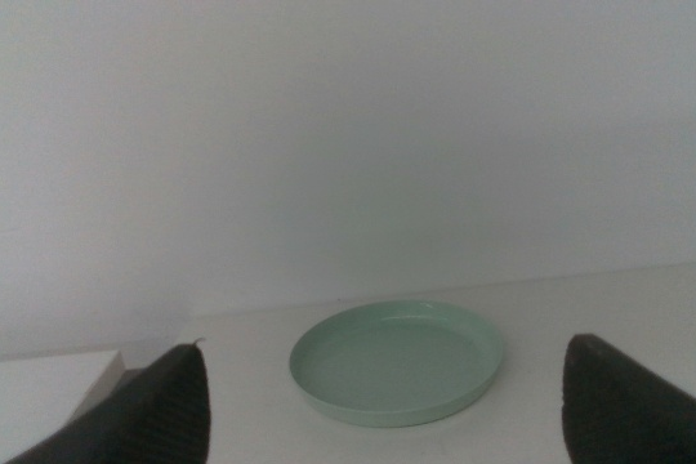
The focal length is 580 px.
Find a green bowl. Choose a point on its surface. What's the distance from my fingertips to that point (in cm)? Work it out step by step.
Where the fingertips would meet: at (387, 384), depth ~ 11.9 cm
Green bowl: at (398, 360), depth ~ 53.3 cm
Ahead = object depth - fingertip depth = 53.3 - 11.9 = 41.4 cm
Right of the fingertips ~ 2.4 cm
Down from the fingertips ~ 8.6 cm
Total distance = sqrt(ahead**2 + right**2 + down**2) = sqrt(41.4**2 + 2.4**2 + 8.6**2) = 42.4 cm
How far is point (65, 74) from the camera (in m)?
0.580
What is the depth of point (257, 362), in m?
0.564
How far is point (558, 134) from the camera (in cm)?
62.4
